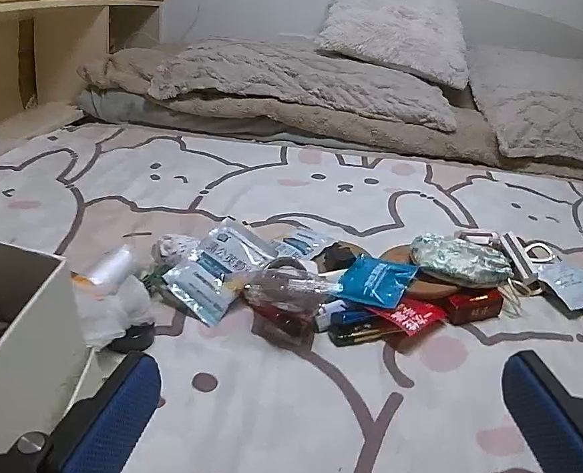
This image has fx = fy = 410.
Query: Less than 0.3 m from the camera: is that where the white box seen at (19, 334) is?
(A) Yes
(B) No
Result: A
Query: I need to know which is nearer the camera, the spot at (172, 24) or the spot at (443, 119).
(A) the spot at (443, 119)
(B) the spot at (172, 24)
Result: A
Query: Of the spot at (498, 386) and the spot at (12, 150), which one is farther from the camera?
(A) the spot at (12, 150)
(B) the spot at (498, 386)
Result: A
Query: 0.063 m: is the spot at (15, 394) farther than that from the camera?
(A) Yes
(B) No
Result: A
